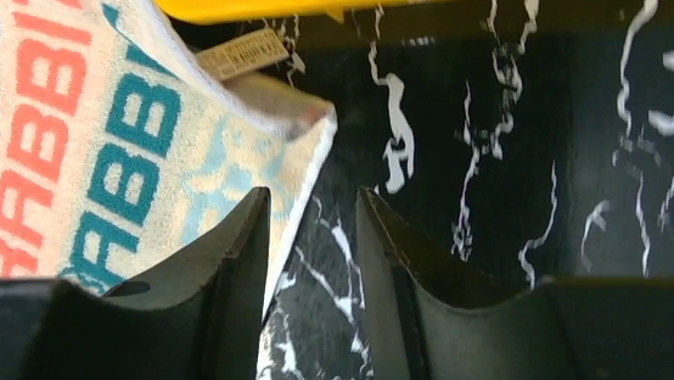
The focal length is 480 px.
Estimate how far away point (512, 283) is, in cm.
20.6
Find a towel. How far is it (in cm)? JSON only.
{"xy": [86, 147], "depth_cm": 26.1}
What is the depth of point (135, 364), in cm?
4.9
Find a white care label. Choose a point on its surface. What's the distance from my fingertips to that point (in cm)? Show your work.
Where the fingertips would meet: at (311, 200), depth ≈ 14.9 cm
White care label: at (254, 50), depth ≈ 20.9 cm
Forward = object depth − fingertip depth = 20.9 − 14.9 = 6.0 cm
Right of the fingertips ≈ -2.6 cm
Down from the fingertips ≈ -5.8 cm
Straight-line distance = √(forward² + right² + down²) = √(6.0² + (-2.6)² + (-5.8)²) = 8.7 cm
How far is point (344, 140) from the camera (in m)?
0.223
